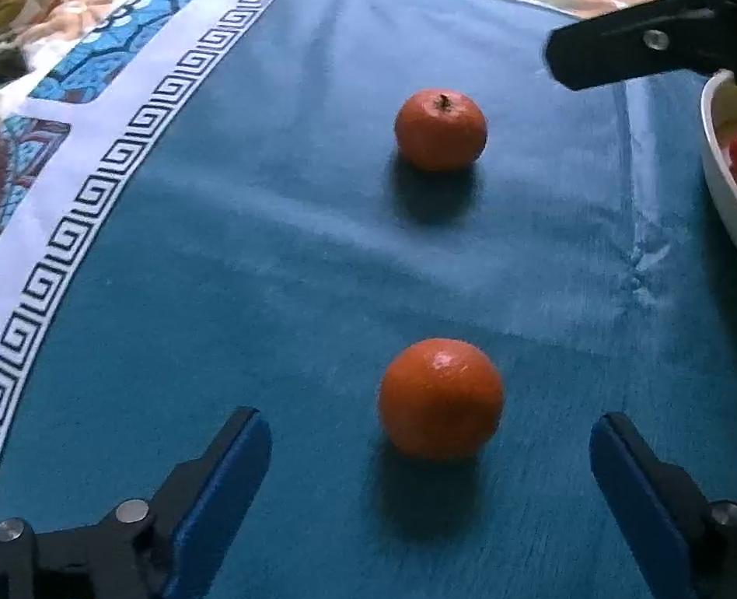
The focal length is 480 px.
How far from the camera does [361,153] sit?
7.97 inches

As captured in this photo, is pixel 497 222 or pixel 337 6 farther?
pixel 337 6

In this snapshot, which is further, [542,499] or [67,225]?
[67,225]

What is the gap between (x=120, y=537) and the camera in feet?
0.224

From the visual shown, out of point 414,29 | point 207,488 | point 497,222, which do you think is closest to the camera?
point 207,488

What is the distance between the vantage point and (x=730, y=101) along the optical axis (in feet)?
0.673

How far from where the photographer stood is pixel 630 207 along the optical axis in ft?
0.623

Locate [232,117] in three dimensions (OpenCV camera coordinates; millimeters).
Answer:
(-68, -87, 214)

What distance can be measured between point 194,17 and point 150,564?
30.6cm

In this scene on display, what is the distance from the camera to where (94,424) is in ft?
0.489

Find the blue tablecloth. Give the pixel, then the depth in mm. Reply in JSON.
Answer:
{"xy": [295, 247], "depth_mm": 181}

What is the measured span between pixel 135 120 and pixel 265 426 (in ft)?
0.614

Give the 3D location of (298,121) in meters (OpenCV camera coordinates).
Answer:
(-0.034, -0.082, 0.212)

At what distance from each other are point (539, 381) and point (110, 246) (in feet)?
0.584

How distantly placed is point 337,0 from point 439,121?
162 mm

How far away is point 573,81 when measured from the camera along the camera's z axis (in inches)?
4.29

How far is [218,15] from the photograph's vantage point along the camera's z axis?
25.9 centimetres

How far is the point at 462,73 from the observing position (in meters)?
0.230
